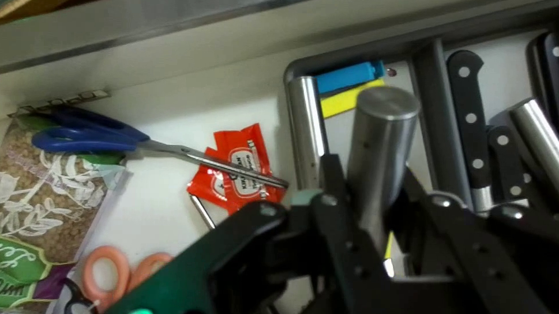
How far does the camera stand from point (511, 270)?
0.299 feet

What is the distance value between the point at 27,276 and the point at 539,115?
1.343ft

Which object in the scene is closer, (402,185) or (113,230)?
(402,185)

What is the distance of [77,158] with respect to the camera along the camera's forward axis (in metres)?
0.322

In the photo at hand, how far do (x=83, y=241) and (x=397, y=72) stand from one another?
294 mm

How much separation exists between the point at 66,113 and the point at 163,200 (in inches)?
4.21

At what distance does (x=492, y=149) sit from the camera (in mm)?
314

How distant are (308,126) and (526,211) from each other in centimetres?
20.0

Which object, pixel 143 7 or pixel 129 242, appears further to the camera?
pixel 129 242

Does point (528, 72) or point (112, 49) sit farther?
point (528, 72)

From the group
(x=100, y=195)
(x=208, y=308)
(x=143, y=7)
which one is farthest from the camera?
(x=100, y=195)

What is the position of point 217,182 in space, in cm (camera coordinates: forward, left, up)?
(36.2, 5.3, -2.2)

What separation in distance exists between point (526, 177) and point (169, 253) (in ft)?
0.975

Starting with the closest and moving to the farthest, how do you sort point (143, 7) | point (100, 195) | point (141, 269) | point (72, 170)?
point (143, 7) < point (72, 170) < point (100, 195) < point (141, 269)

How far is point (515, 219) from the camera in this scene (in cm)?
11.7

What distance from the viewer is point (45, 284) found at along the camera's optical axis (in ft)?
1.176

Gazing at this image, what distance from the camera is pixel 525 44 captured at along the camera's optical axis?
32.3 cm

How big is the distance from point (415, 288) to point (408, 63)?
0.883 ft

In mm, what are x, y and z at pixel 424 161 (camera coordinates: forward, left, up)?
(345, -118, -4)

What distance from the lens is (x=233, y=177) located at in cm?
36.2

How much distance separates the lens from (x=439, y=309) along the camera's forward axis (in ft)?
0.291

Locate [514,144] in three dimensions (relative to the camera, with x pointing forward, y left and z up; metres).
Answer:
(0.313, -0.174, 0.009)

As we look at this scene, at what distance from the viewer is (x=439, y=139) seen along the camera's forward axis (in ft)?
1.057
